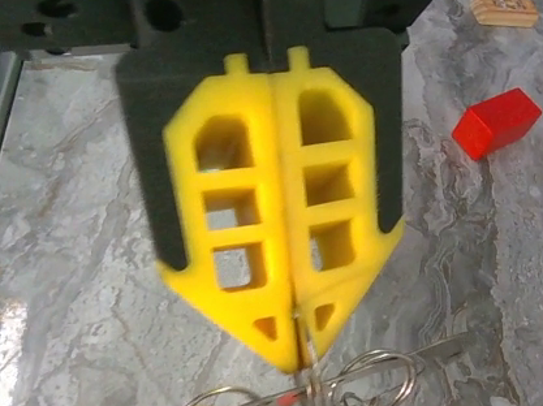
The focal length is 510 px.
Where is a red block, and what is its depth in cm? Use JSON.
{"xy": [494, 122], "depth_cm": 36.8}
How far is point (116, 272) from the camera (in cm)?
27.9
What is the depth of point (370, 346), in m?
0.295
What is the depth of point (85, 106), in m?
0.326
